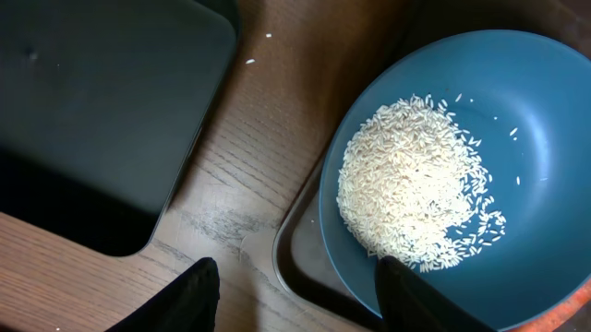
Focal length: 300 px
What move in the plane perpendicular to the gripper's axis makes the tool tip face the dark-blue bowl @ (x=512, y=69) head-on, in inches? right 5.6 and up 1.7
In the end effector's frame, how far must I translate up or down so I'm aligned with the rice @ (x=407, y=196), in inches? down 1.9
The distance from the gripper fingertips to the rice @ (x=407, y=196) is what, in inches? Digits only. 6.2
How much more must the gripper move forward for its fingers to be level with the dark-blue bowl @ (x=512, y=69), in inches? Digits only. 5.3
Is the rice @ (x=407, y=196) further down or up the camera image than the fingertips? up
